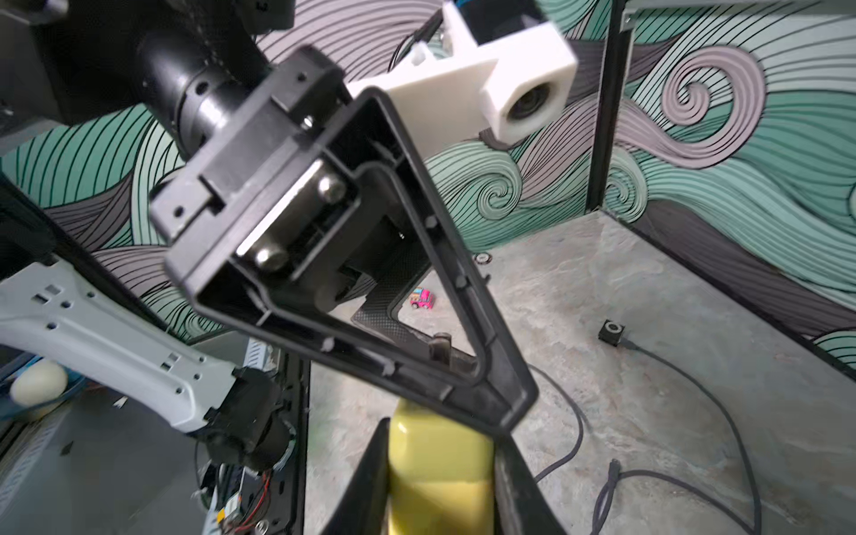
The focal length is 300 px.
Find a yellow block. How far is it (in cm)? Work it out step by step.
Location: (441, 455)
Edges: (389, 467), (492, 467)
Apparent size = 492 - 389 = 103 px
Real size ≈ 2.6 cm
Distance from the camera = focal length · real size / apparent size = 300 · 2.6 / 103 = 7.6 cm
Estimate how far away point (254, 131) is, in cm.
7.8
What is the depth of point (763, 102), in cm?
41.2
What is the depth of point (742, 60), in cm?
41.9
